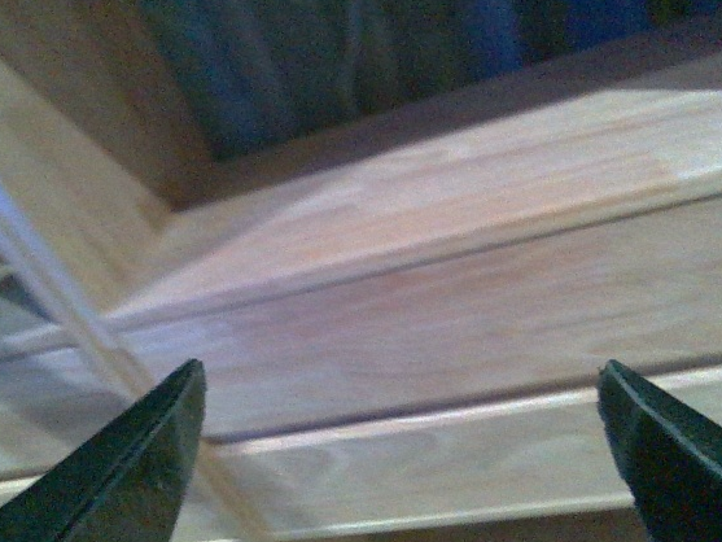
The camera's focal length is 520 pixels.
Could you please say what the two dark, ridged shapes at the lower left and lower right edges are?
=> They appear to be the fingers of the gripper that carries the camera.
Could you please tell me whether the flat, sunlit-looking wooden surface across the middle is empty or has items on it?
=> Empty
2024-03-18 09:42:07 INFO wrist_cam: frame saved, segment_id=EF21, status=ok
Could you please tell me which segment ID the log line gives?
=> The segment ID in the log line is EF21.
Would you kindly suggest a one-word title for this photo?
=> Woodwork
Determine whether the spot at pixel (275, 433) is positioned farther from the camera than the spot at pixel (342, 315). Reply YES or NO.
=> YES
